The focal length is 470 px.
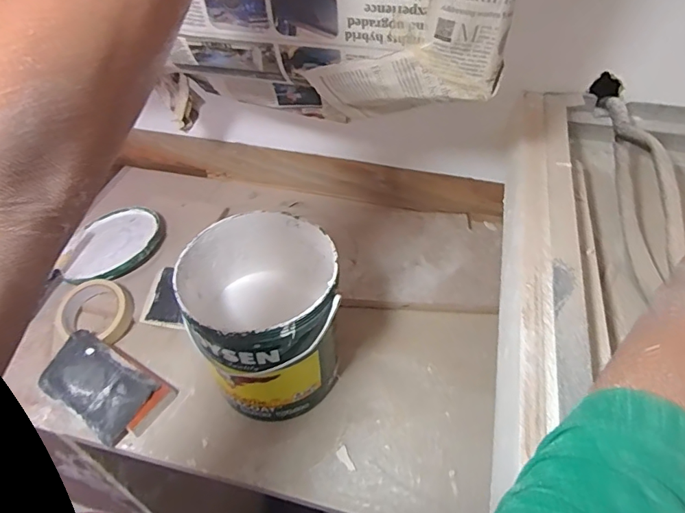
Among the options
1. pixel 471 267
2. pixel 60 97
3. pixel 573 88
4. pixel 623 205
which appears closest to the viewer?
pixel 60 97

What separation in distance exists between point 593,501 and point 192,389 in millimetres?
511

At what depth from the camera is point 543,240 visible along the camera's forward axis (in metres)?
0.45

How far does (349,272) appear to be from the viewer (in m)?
0.72

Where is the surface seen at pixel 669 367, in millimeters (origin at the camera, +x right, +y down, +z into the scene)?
(151, 51, 216)

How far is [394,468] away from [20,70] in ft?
1.67

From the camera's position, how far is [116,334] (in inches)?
24.76

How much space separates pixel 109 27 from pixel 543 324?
1.175ft

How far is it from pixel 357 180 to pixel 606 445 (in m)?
0.67

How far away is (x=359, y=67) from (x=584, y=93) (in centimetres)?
36.7

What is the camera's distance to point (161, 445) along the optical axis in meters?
0.55

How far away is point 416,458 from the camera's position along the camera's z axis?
21.35 inches

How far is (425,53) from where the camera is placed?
378mm

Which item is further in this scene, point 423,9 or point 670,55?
point 670,55

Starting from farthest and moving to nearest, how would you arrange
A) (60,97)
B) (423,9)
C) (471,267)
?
(471,267) → (423,9) → (60,97)

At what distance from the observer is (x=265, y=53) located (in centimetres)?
41.7

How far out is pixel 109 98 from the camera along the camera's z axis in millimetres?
220

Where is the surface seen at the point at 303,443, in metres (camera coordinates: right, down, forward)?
(-0.046, 0.223, 0.559)

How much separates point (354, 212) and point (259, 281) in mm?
268

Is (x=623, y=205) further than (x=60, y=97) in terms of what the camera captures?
Yes

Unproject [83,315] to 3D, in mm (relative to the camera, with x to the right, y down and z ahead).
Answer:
(-365, 84, 660)

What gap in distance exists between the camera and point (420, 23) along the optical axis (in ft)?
1.18

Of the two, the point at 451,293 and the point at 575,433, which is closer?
the point at 575,433
